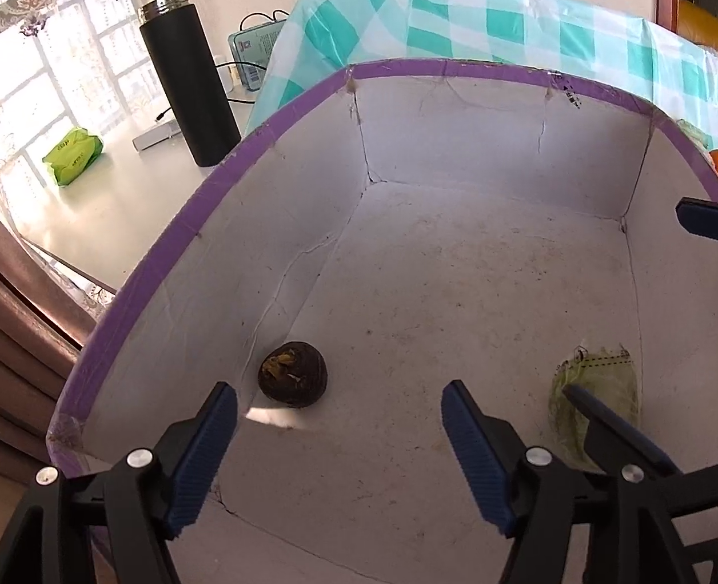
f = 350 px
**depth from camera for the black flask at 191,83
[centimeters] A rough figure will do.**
30

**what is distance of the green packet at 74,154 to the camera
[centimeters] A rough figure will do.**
50

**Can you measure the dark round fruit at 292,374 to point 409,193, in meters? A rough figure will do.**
0.19

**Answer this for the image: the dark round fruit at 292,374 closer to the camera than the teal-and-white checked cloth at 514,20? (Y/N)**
Y

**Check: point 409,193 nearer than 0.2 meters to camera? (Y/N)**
N

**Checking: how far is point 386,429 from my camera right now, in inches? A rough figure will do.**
7

